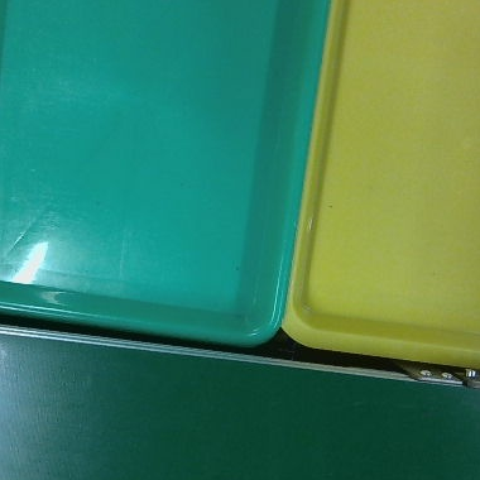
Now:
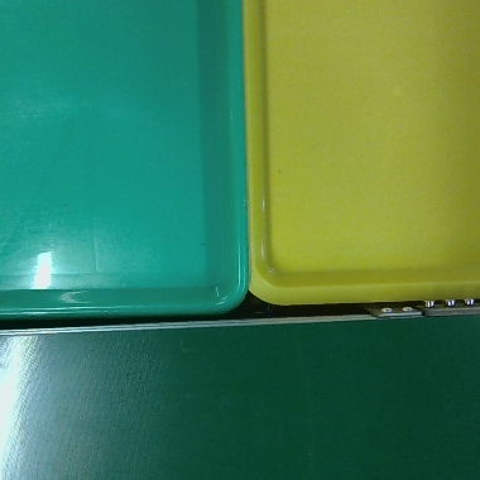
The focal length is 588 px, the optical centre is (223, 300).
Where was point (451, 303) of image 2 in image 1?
out of view
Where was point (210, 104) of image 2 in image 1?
[270, 122]
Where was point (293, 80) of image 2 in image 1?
[361, 113]
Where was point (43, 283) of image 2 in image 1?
[57, 281]
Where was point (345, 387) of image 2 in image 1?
[370, 447]
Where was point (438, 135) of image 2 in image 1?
out of view
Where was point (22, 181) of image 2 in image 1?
[54, 168]
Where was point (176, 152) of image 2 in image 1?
[225, 166]
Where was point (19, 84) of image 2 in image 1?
[70, 64]
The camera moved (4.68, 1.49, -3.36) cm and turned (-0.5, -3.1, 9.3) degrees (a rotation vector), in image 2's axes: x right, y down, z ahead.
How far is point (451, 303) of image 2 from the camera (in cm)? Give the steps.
Match in image 1: out of view, so can't triangulate
Depth by eye: about 43.0 cm
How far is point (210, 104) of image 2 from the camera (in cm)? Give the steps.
Match in image 1: (270, 122)
Lens distortion: small
Corrected for the turn = (270, 122) rotated by (0.5, 3.1, -9.3) degrees = (272, 108)
Disparity in x = 272 - 210 = 62 px
Pixels from centre = 272 - 223 = 49 px
Depth = (focal length * move right - pixels from centre * move ahead) / disparity = (588 * 4.68 - 49 * (-3.36)) / 62 = (2751.84 - (-164.64)) / 62 = 2916.48 / 62 = 47.0 cm
